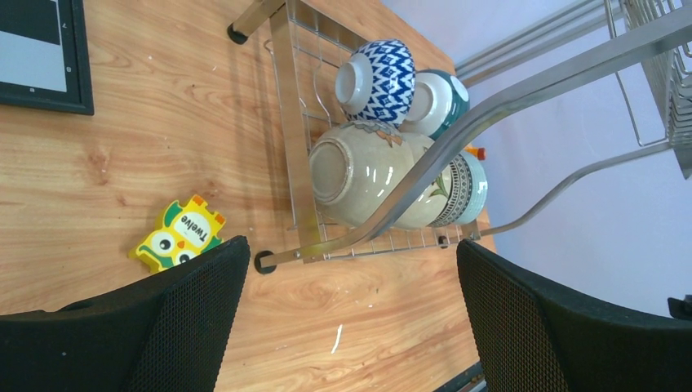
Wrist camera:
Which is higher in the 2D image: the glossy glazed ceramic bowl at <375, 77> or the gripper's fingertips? The glossy glazed ceramic bowl at <375, 77>.
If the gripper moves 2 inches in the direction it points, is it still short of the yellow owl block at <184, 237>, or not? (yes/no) Yes.
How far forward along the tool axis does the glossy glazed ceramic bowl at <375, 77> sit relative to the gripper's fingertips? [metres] 0.268 metres.
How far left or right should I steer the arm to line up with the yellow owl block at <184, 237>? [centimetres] Left by 13.7 centimetres.
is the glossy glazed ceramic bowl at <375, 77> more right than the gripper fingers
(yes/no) Yes.
